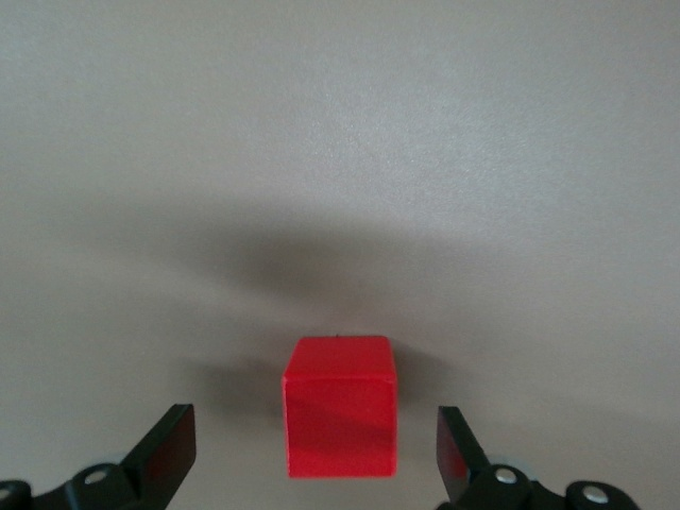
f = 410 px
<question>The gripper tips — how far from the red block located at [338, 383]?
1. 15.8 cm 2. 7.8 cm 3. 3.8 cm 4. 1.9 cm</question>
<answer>4</answer>
